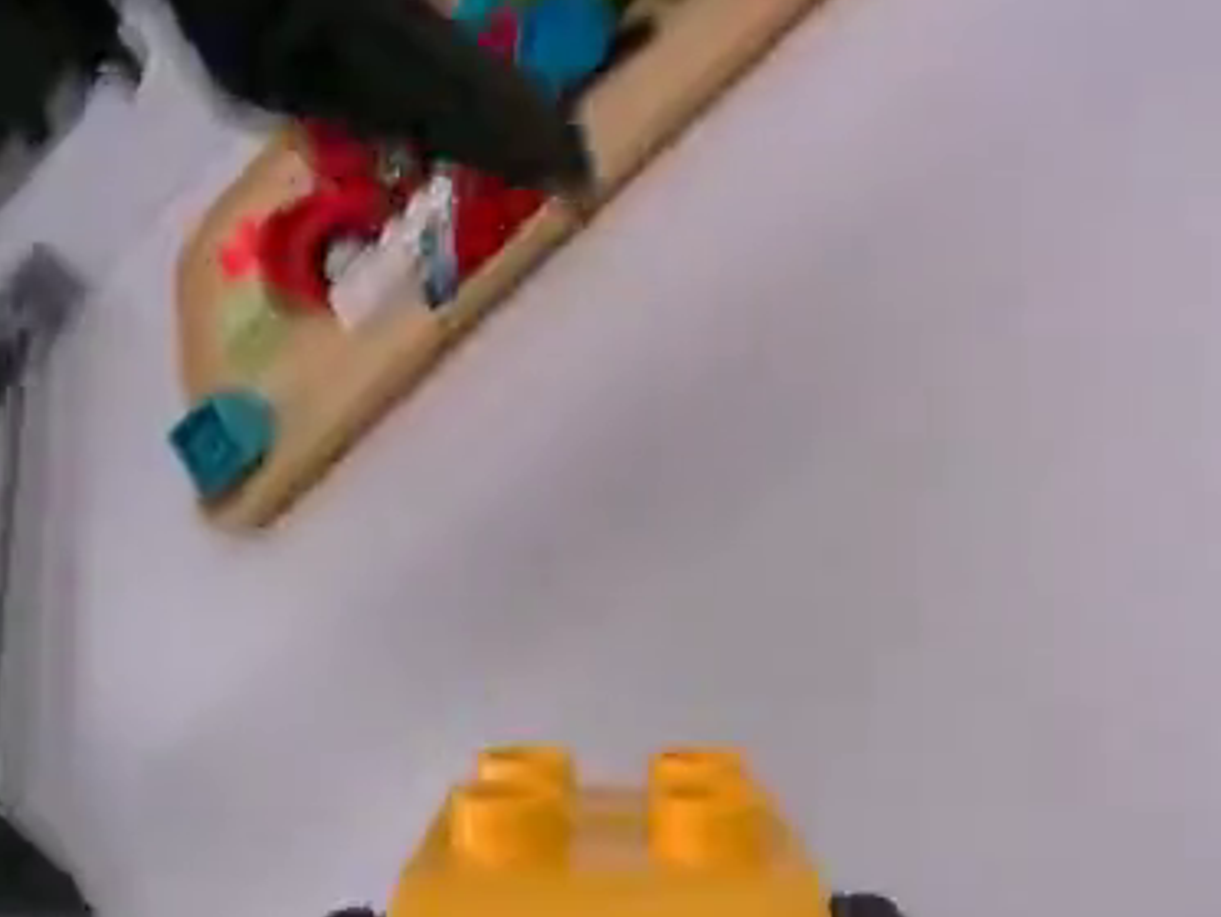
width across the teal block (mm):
43
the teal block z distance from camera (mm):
506
